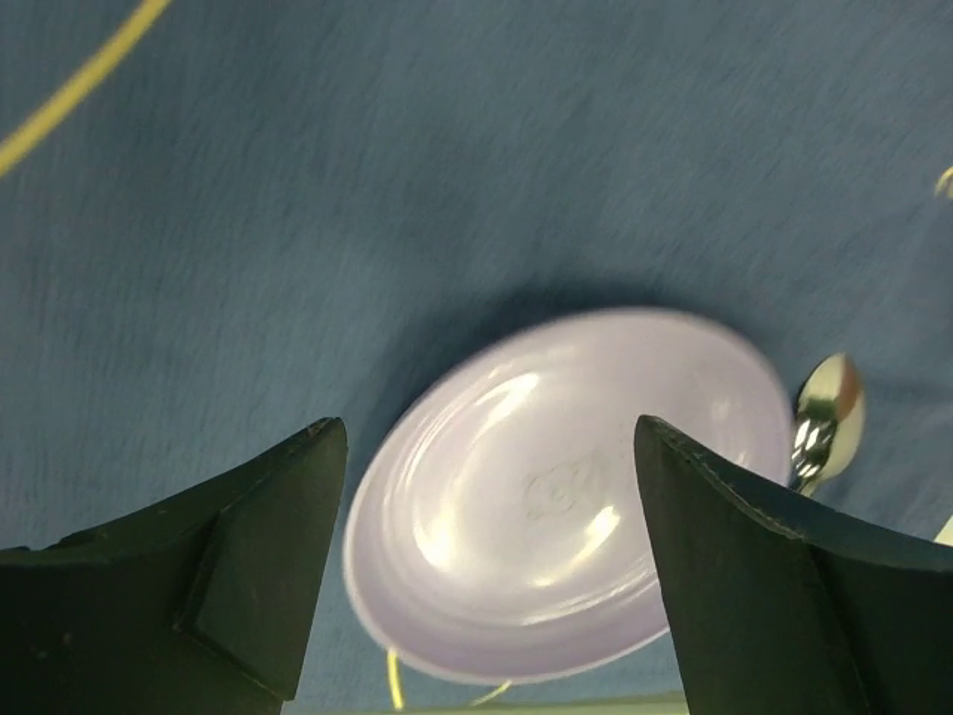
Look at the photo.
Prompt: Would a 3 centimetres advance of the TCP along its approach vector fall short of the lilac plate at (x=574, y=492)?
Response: yep

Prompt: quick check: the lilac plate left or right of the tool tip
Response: right

